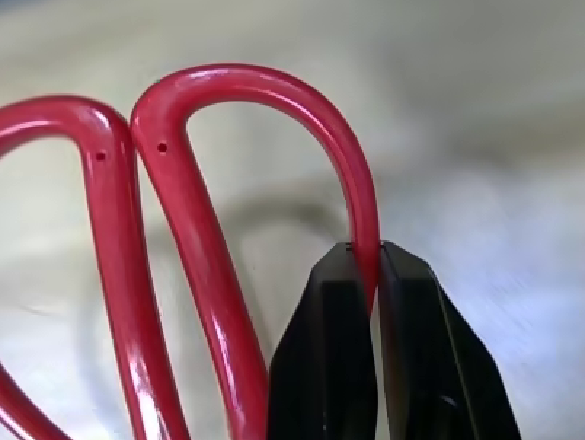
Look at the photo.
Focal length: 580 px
What depth does the camera see the red-handled scissors near (136, 276) at?
[A] 78 mm
[B] 33 mm
[C] 119 mm
[D] 51 mm

C

How far apart are the red-handled scissors near (136, 276) and the surface at (150, 354) in real space, point to point?

17 mm

Camera-to-surface at (6, 340) range?
[A] 256 mm
[B] 83 mm
[C] 121 mm
[D] 176 mm

D

Checking: how far is the surface at (453, 388) from my camera right now?
[A] 53 mm
[B] 83 mm

B

